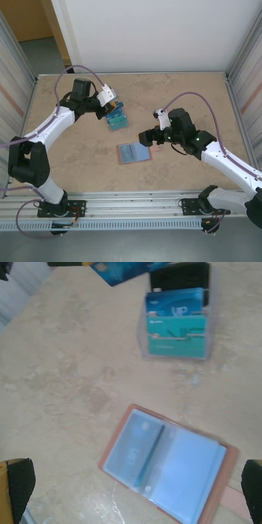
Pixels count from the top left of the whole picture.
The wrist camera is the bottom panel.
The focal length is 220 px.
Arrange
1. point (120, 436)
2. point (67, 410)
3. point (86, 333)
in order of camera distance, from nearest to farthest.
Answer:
point (120, 436) → point (67, 410) → point (86, 333)

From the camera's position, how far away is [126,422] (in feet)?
1.063

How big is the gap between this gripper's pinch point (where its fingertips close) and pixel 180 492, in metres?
0.183

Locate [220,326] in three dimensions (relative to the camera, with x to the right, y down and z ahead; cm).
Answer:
(13.7, -10.2, 32.3)

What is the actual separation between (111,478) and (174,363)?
19.1 centimetres

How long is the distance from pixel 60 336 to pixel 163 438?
0.334 meters

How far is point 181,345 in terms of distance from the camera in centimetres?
30.8

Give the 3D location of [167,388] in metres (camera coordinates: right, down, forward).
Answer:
(0.055, -0.008, 0.319)

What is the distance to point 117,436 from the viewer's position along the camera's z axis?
321mm

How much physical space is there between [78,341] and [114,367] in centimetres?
12.1

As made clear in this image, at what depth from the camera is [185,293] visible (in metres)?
0.296

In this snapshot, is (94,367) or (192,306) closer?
(192,306)

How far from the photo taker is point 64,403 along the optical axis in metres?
0.390

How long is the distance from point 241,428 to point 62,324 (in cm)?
42.2

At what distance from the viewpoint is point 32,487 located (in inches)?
3.78

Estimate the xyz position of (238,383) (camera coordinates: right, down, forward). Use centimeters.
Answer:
(14.2, -1.3, 27.9)

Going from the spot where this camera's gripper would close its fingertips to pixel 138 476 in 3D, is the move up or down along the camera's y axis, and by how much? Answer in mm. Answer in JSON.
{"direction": "down", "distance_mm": 73}

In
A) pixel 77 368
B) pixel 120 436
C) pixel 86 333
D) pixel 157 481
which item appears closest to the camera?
pixel 157 481

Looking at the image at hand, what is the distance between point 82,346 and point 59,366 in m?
0.061

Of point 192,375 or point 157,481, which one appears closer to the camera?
point 157,481

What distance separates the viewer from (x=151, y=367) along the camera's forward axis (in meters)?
0.345

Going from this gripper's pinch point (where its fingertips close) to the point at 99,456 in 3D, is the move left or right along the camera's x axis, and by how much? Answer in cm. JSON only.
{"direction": "left", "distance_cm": 4.9}

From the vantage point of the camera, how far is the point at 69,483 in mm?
322

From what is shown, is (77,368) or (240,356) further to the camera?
(77,368)

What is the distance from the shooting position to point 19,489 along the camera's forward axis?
0.087 metres

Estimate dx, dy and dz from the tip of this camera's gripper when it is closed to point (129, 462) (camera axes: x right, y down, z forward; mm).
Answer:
(-4, 59, 193)

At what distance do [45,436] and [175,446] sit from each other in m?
0.233
